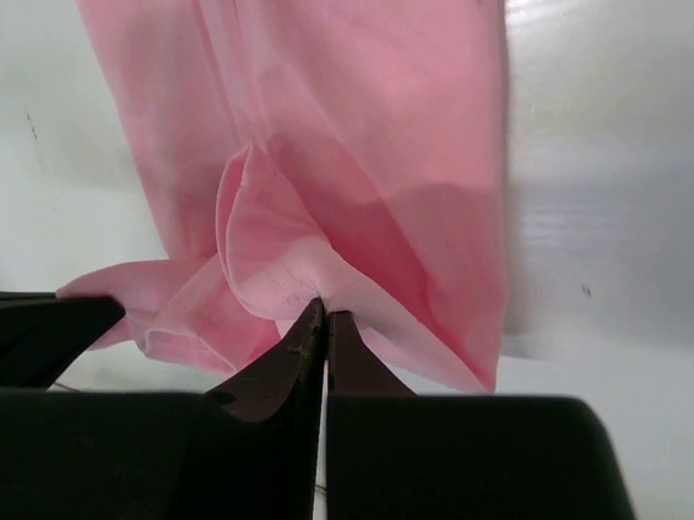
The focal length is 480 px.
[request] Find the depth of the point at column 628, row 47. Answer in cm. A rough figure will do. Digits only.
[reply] 14
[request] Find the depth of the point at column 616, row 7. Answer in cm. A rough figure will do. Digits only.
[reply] 14
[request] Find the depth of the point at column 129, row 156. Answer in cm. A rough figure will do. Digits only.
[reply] 30
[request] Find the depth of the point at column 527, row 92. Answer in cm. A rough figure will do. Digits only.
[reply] 16
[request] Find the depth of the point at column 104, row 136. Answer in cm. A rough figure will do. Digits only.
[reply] 30
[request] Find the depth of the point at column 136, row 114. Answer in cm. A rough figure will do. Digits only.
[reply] 27
